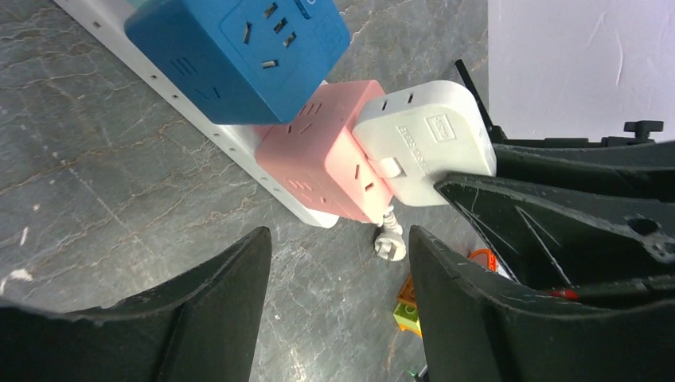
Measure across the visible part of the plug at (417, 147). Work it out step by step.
Actual span ≈ 5.9 cm
Endpoints: (372, 166), (483, 122)
Apparent span = √((483 − 372)² + (166 − 122)²) = 119 px
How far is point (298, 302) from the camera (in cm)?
28.2
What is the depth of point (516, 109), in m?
0.57
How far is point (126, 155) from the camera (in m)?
0.18
